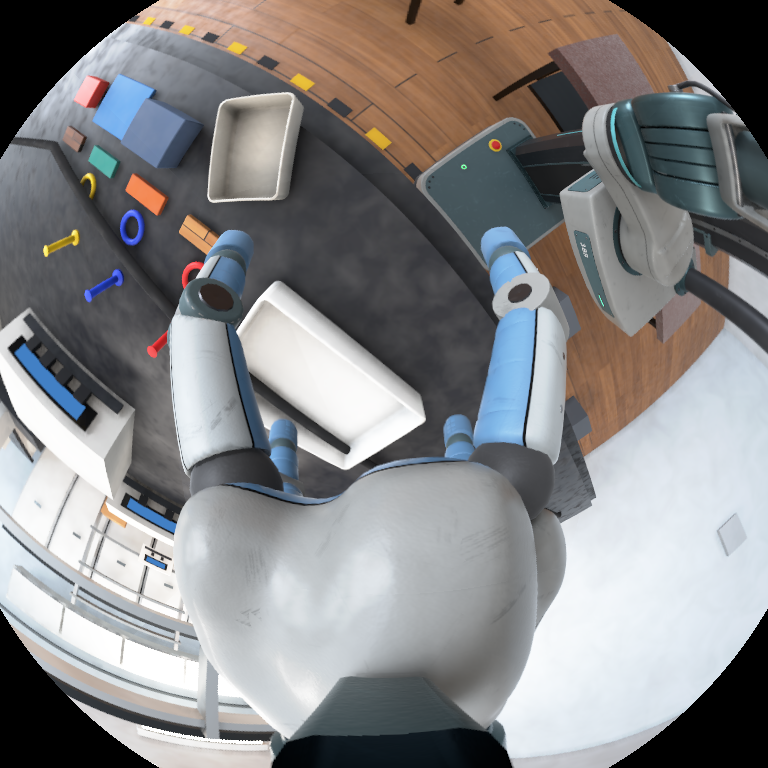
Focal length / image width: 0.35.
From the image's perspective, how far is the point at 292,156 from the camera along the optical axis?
0.699ft

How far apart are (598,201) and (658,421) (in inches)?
122.35

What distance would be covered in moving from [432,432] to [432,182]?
0.775 m

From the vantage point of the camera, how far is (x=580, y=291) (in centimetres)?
117.8

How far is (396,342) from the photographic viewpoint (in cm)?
39.4

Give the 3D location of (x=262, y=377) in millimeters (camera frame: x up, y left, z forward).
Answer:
(11, 200, 412)

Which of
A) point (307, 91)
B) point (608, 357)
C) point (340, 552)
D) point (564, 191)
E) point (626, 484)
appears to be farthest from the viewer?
point (626, 484)

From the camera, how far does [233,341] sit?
0.064m

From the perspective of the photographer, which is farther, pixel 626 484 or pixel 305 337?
pixel 626 484

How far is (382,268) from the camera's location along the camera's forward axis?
0.323 metres

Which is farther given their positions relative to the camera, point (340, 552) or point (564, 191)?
point (564, 191)

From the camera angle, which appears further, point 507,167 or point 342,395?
point 507,167

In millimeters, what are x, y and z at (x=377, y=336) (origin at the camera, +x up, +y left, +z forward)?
(69, 9, 386)

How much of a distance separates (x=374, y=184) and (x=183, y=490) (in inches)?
40.26

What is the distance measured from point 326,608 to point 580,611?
3.103 metres

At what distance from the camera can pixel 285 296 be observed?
12.02 inches

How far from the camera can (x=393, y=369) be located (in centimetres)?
42.5

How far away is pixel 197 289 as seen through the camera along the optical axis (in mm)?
62

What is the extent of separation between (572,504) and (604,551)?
1718 mm

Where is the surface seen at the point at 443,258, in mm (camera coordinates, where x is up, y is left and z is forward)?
(163, -77, 316)

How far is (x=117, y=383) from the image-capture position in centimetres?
40.4

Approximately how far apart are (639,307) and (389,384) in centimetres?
48.8

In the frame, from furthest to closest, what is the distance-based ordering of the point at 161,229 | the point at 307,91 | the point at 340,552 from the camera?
the point at 307,91
the point at 161,229
the point at 340,552
